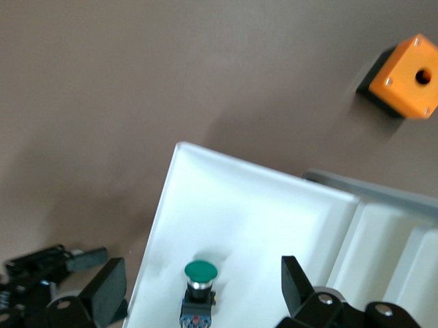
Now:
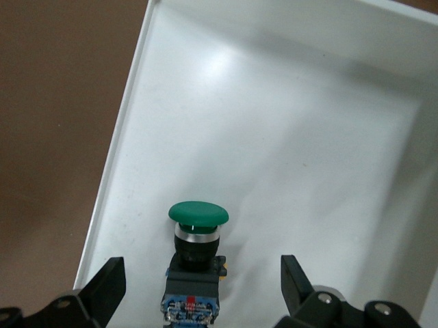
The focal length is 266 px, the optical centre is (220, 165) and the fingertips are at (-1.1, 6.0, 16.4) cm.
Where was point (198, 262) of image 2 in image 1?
[200, 298]
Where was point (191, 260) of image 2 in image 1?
[196, 297]
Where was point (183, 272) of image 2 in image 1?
[191, 303]
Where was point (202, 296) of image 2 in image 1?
[202, 315]
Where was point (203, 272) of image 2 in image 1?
[203, 303]
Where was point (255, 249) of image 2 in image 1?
[233, 286]
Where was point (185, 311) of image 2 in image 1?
[192, 323]
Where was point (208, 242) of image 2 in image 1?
[206, 288]
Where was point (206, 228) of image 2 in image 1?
[205, 280]
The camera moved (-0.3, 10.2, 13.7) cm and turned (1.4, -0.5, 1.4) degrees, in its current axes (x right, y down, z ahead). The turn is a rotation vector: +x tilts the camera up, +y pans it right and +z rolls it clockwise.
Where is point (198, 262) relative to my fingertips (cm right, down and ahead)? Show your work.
In image 1: (200, 298)
Lens distortion: small
Without the rotation = (200, 298) rotated by (-1.4, 0.5, -1.4) degrees = (205, 307)
Shift in y = 307 − 262 = 45 px
Pixels from centre = 307 − 165 = 142 px
Depth = (focal length × move down − pixels from centre × move ahead) / shift = (266 × 10.2 − 142 × 13.7) / 45 = (2713.2 − 1945.4) / 45 = 767.8 / 45 = 17.1 cm
Right of the camera = (x − centre x) × depth / focal length = (198 − 220) × 17.1 / 266 = -1.4 cm
Down from the camera = (y − centre y) × depth / focal length = (262 − 165) × 17.1 / 266 = 6.2 cm
From the fingertips = (right, down, depth) − fingertips = (-1.4, 6.2, 17.1) − (-1.1, 6.0, 16.4) = (-0.3, 0.2, 0.7) cm
Between the fingers? yes
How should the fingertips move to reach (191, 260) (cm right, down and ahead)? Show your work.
In image 1: (196, 297)
Lens distortion: small
Without the rotation = (196, 297) rotated by (-1.4, 0.5, -1.4) degrees = (201, 306)
Shift in y = 306 − 260 = 46 px
Pixels from centre = 306 − 165 = 141 px
Depth = (focal length × move down − pixels from centre × move ahead) / shift = (266 × 10.2 − 141 × 13.7) / 46 = (2713.2 − 1931.7) / 46 = 781.5 / 46 = 17.0 cm
Right of the camera = (x − centre x) × depth / focal length = (191 − 220) × 17.0 / 266 = -1.9 cm
Down from the camera = (y − centre y) × depth / focal length = (260 − 165) × 17.0 / 266 = 6.1 cm
From the fingertips = (right, down, depth) − fingertips = (-1.9, 6.1, 17.0) − (-1.1, 6.0, 16.4) = (-0.8, 0.1, 0.6) cm
Between the fingers? maybe
